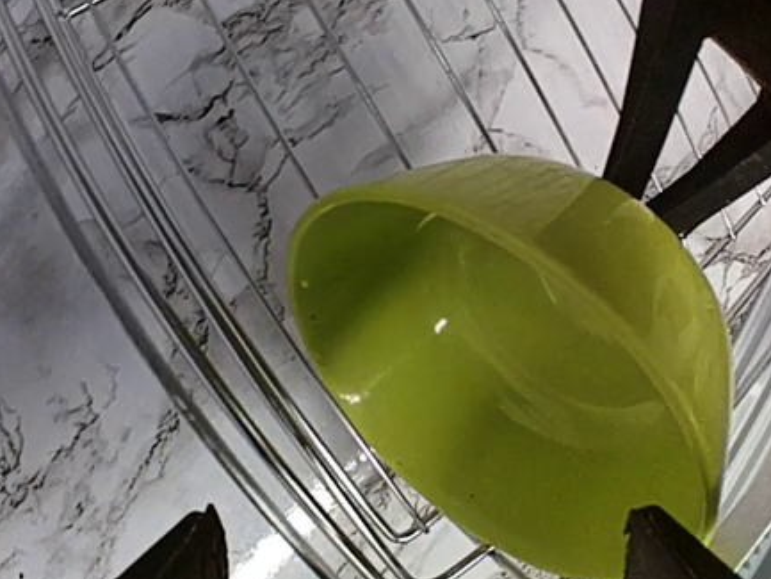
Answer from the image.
Is the lime bowl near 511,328 to the gripper's left or to its right?
That's right.

I need the approach-axis distance from the fingertips to the lime bowl. Use centimetres. Round it.
The lime bowl: 8 centimeters.

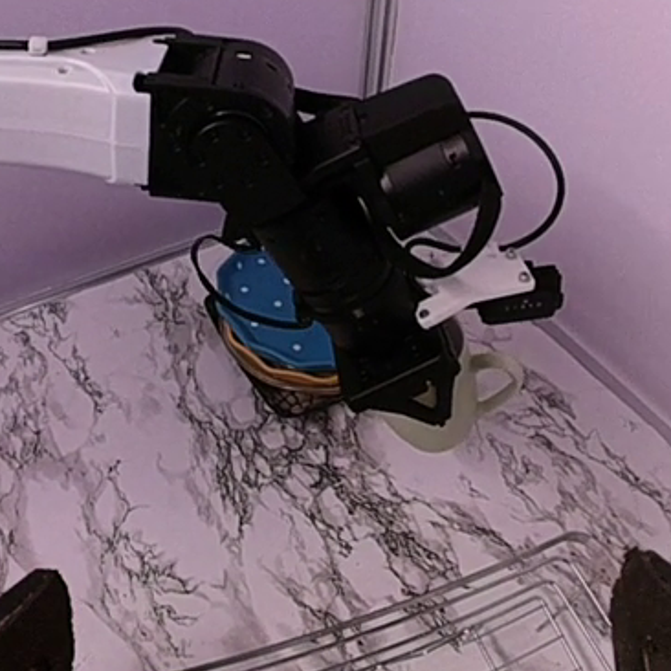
Is the mug near 426,437 to the gripper's left or to its right?
That's right.

I need the approach-axis distance from the fingertips to the mug near 426,437. Use centimetres. Round it.
The mug near 426,437: 29 centimeters.

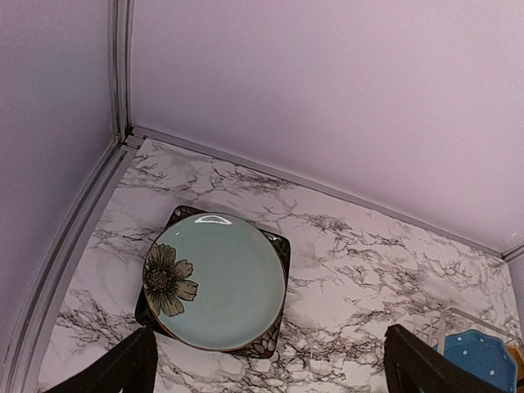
Is the blue plate near 481,354 to the gripper's left or to its right?
That's right.

I need the approach-axis distance from the fingertips to the blue plate near 481,354. Use centimetres. Round it.
The blue plate near 481,354: 10 centimeters.

